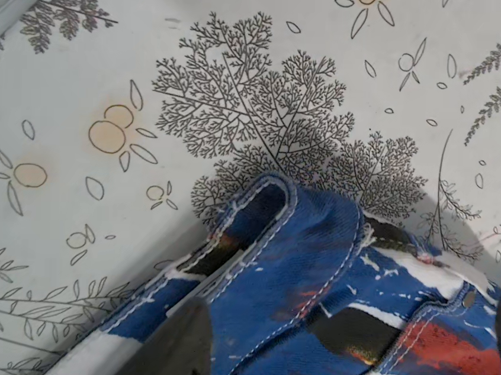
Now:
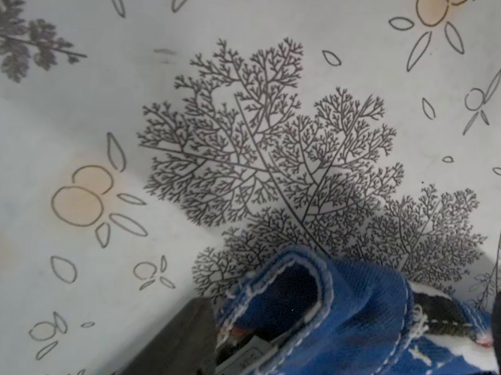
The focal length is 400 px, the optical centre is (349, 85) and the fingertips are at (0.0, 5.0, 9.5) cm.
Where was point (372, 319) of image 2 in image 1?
[330, 229]
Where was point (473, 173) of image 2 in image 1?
[410, 123]
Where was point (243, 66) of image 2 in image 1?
[228, 32]
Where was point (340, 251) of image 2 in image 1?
[306, 185]
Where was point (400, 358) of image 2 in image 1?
[354, 263]
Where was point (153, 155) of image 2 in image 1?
[162, 99]
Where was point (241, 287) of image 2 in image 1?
[228, 204]
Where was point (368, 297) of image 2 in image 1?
[327, 212]
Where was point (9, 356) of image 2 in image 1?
[50, 260]
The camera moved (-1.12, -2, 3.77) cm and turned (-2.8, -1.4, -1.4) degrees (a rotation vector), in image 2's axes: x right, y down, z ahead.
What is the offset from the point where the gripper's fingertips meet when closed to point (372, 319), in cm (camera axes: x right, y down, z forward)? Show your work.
In image 1: (330, 229)
Lens distortion: small
With the camera's turn undone = (330, 229) rotated by (2.8, 1.4, 1.4) degrees = (337, 207)
Parallax in y = 207 − 319 = -112 px
Pixels from centre = 207 − 85 = 122 px
Depth = (focal length × move down − pixels from centre × move ahead) / parallax = (400 × (-2) − 122 × 3.77) / (-112) = (-800 − 459.94) / (-112) = -1259.94 / (-112) = 11.2 cm
Right of the camera ≈ 0.6 cm
Down from the camera ≈ 6.2 cm
From the fingertips = (right, down, depth) − fingertips = (0.6, 6.2, 11.2) − (0.0, 5.0, 9.5) = (0.6, 1.2, 1.7) cm
Would closing now pinch that exact spot? maybe
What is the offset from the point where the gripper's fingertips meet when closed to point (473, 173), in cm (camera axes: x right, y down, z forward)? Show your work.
In image 1: (410, 123)
Lens distortion: small
With the camera's turn undone = (410, 123) rotated by (2.8, 1.4, 1.4) degrees = (419, 105)
Parallax in y = 105 − 173 = -68 px
Pixels from centre = 105 − 85 = 20 px
Depth = (focal length × move down − pixels from centre × move ahead) / parallax = (400 × (-2) − 20 × 3.77) / (-68) = (-800 − 75.4) / (-68) = -875.4 / (-68) = 12.9 cm
Right of the camera ≈ 4.0 cm
Down from the camera ≈ 2.6 cm
From the fingertips = (right, down, depth) − fingertips = (4.0, 2.6, 12.9) − (0.0, 5.0, 9.5) = (4.0, -2.4, 3.4) cm
Would closing now pinch that exact spot? no
